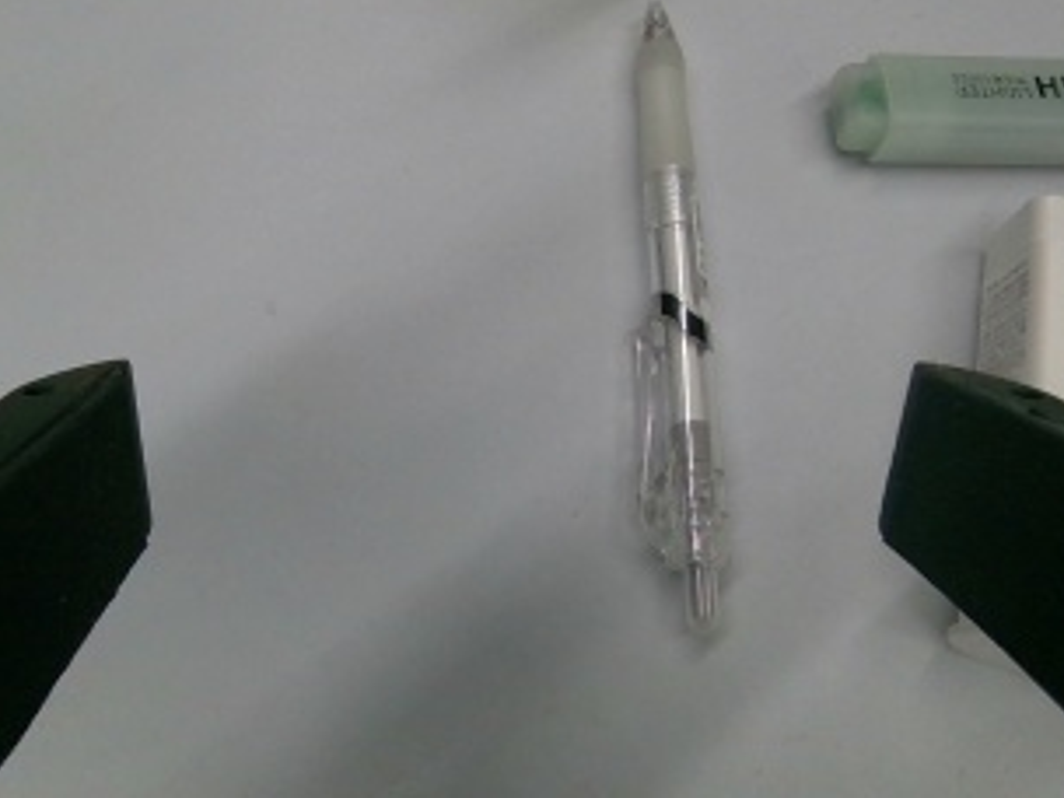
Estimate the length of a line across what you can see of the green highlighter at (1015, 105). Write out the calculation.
Real size: about 2.3 cm
Edges: (1014, 161), (1016, 59)
Size in pixels = sqrt((1016 - 1014)^2 + (161 - 59)^2) = 102 px
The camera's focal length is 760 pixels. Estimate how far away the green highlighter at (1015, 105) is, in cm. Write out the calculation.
Depth = focal length * real size / size in pixels = 760 * 2.3 / 102 = 17.1 cm
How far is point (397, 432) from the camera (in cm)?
16.0
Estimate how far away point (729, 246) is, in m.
0.172
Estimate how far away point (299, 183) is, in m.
0.185
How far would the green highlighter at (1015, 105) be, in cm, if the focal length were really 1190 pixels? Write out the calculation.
Depth = focal length * real size / size in pixels = 1190 * 2.3 / 102 = 26.8 cm
